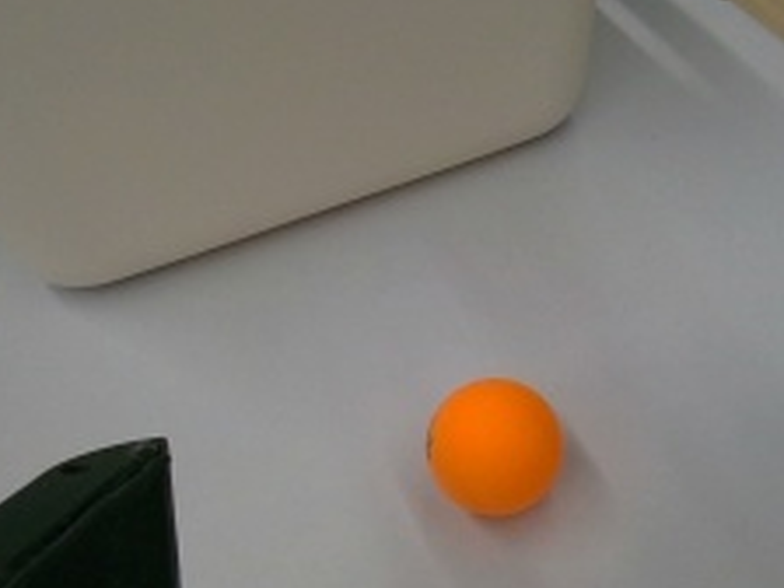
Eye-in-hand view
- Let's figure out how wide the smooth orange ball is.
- 3.8 centimetres.
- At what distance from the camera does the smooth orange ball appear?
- 21.0 centimetres.
